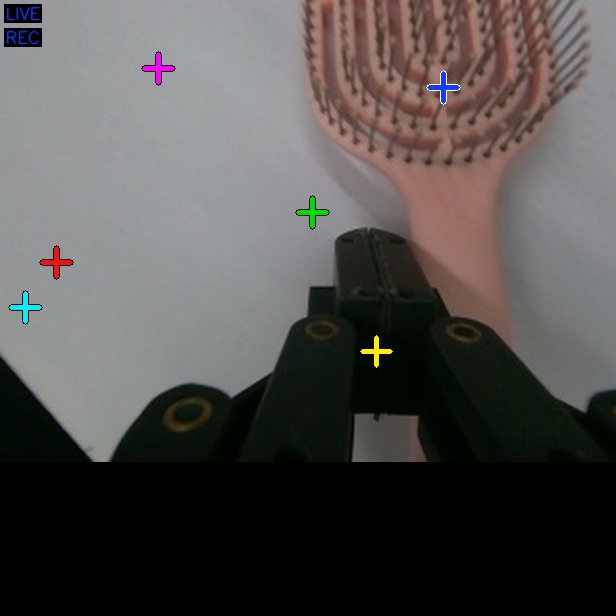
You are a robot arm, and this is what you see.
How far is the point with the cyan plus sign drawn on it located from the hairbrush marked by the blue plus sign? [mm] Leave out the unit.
138
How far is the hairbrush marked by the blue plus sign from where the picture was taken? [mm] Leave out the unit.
108
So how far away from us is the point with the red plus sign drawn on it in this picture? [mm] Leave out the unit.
132
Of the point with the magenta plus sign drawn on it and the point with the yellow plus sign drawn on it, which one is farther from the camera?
point with the magenta plus sign drawn on it
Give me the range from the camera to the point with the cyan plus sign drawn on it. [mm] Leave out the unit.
131
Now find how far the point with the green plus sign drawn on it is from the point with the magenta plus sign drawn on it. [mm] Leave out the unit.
70
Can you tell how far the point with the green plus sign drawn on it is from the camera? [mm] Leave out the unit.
123
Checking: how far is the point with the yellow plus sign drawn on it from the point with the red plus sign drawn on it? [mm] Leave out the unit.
107
